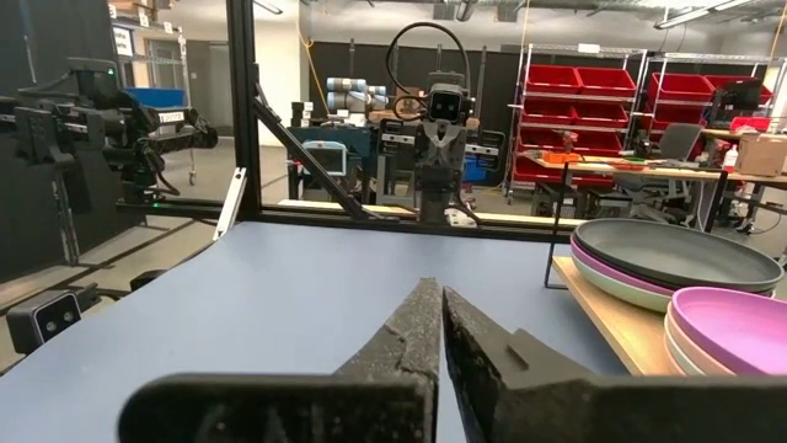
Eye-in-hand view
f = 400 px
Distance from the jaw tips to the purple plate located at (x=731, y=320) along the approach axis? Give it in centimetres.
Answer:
17.0 centimetres
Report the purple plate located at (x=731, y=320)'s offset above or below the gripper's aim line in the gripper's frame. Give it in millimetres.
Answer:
Down: 126 millimetres
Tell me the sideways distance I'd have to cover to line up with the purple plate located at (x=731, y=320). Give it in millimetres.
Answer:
Right: 255 millimetres
